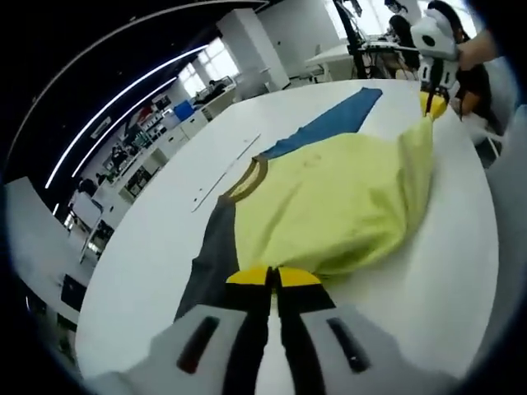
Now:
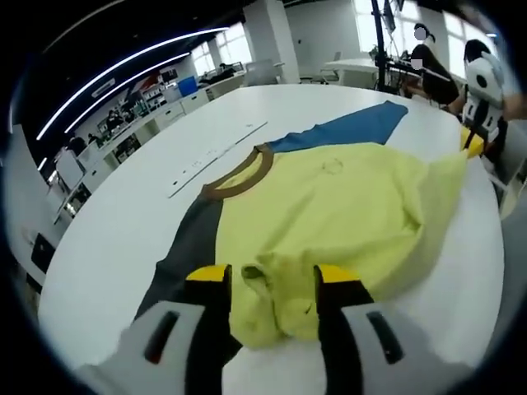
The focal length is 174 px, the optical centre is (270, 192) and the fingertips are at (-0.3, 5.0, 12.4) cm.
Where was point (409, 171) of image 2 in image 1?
[379, 152]
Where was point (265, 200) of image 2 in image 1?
[265, 197]
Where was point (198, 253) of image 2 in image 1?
[224, 248]
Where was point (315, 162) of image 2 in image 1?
[300, 161]
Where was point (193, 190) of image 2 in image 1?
[211, 202]
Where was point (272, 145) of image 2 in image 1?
[265, 154]
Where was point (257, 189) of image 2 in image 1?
[259, 191]
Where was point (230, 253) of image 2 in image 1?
[245, 245]
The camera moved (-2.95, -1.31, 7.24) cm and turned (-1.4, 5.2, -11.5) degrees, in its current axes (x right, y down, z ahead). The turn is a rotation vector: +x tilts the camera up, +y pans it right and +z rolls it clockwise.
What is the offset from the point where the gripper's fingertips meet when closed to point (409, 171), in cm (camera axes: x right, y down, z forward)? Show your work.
Same point in image 1: (379, 152)
Lens distortion: too large to triangulate
Depth: about 16.6 cm
Right of the camera: about 17.5 cm
Down from the camera: about -2.6 cm
Offset = (right, down, depth) - fingertips = (17.5, -2.6, 16.6) - (-0.3, 5.0, 12.4) = (17.8, -7.6, 4.2) cm
If I closed now, would that point be between the fingertips? no
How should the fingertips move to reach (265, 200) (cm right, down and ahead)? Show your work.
Same point in image 1: (265, 197)
Lens distortion: small
Without the rotation = (265, 197) rotated by (1.4, -5.2, 11.5) degrees = (249, 190)
Disparity in x = 249 - 265 = -16 px
Pixels from centre = 249 - 270 = -21 px
Depth = (focal length * move right - pixels from centre * move ahead) / disparity = (174 * (-2.95) - (-21) * 7.24) / (-16) = (-513.3 - (-152.04)) / (-16) = -361.26 / (-16) = 22.6 cm
Right of the camera = (x - centre x) * depth / focal length = (265 - 270) * 22.6 / 174 = -0.6 cm
Down from the camera = (y - centre y) * depth / focal length = (200 - 192) * 22.6 / 174 = 1.0 cm
Offset = (right, down, depth) - fingertips = (-0.6, 1.0, 22.6) - (-0.3, 5.0, 12.4) = (-0.3, -4.0, 10.2) cm
If I closed now, would that point be between the fingertips? no
